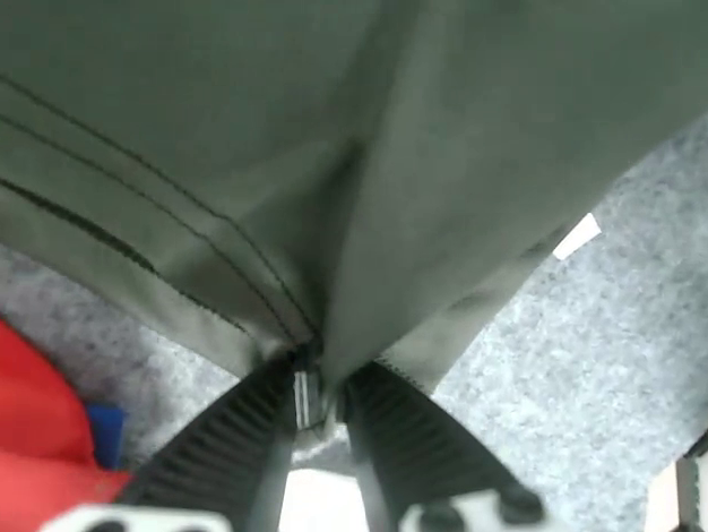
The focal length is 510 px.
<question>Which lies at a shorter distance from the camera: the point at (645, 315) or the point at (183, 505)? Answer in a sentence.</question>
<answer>That would be the point at (183, 505).</answer>
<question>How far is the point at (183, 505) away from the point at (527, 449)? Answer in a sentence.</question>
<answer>It's about 146mm.</answer>
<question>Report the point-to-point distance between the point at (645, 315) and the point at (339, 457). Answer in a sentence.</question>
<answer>They're about 115mm apart.</answer>
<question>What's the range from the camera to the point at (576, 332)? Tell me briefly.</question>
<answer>Looks like 170mm.</answer>
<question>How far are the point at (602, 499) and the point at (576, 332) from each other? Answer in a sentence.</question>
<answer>I get 85mm.</answer>
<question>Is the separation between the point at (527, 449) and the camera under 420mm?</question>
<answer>Yes</answer>
